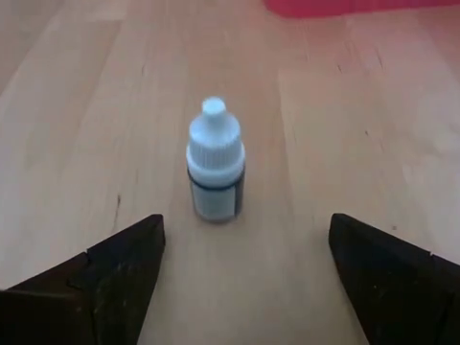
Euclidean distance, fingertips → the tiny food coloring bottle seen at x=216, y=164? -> I'd put it at 3.3 cm.
